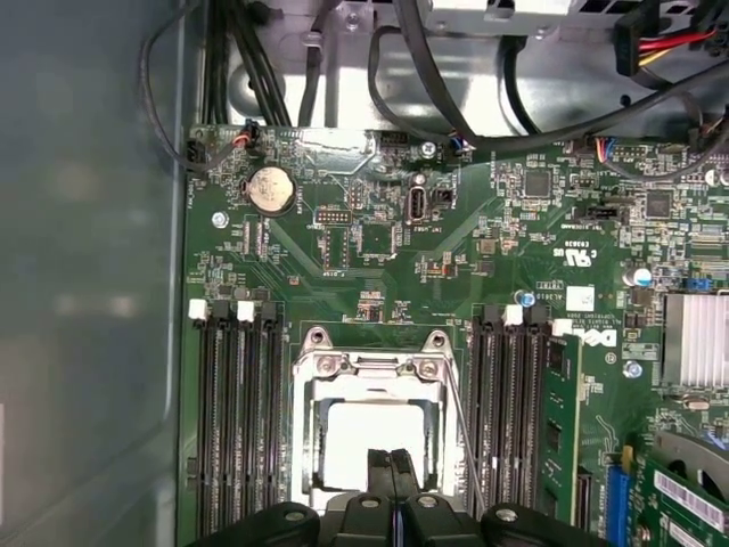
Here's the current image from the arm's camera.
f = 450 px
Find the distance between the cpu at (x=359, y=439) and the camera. 7.9 in
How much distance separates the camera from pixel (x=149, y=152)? 6.9 in
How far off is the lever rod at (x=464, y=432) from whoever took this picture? 8.1 in
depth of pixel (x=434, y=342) 8.2 in
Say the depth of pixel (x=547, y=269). 8.3 in
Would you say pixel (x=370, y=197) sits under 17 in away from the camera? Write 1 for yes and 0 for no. 1
